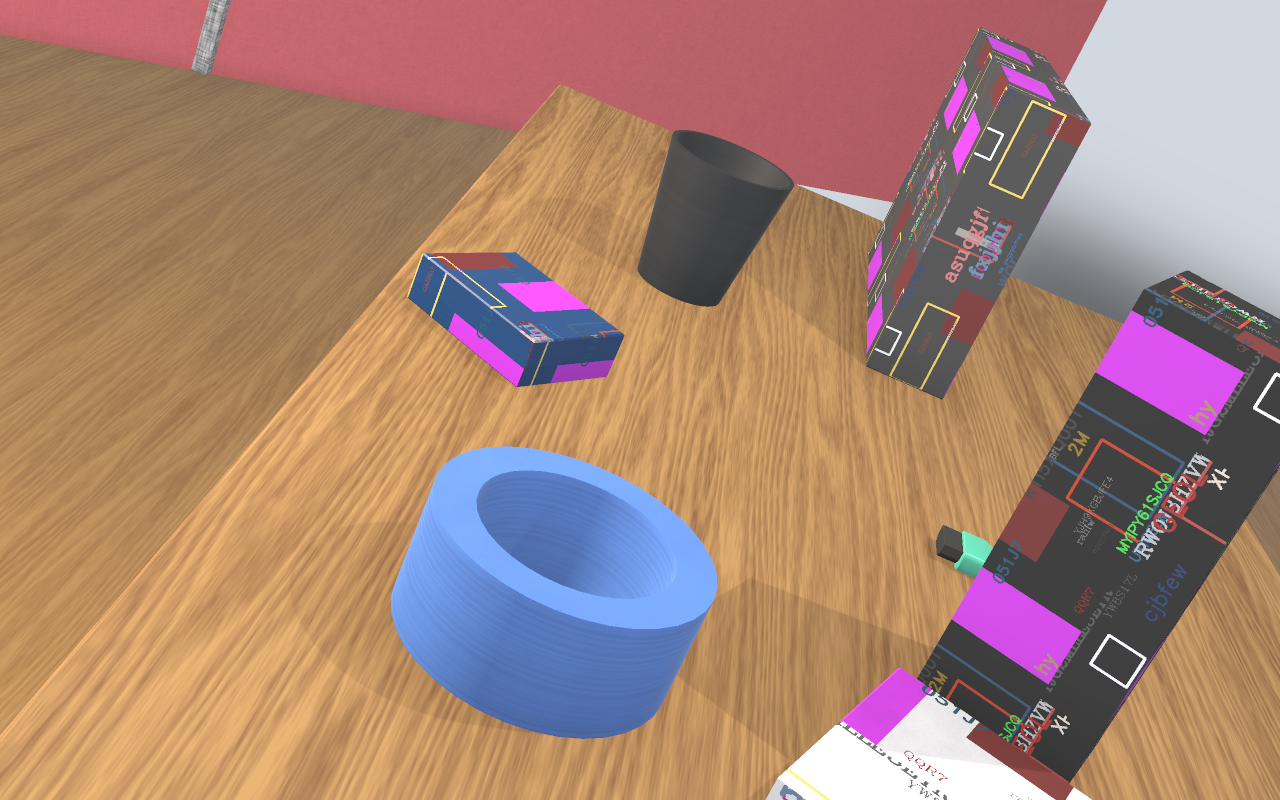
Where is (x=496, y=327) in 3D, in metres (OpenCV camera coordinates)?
(-0.071, -0.036, 0.723)

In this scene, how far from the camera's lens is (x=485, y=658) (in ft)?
1.588

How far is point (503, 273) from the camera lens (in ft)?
2.523

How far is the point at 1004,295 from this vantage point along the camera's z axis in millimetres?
1241

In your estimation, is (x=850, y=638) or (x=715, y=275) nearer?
(x=850, y=638)

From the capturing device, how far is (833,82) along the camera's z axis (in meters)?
5.117

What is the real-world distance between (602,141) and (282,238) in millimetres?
2089

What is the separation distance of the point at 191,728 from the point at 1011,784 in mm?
291

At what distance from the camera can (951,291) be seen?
3.013 feet

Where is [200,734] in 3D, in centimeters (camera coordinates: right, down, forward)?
(-12.9, 9.8, 43.2)

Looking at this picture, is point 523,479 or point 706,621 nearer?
point 523,479

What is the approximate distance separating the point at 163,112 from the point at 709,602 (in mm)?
3295

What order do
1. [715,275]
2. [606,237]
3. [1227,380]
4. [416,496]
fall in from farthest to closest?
[606,237]
[715,275]
[416,496]
[1227,380]

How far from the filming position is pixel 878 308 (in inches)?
39.41

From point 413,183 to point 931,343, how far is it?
2.957 meters

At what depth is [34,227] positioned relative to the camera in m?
2.734

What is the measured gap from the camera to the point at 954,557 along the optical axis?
2.390ft
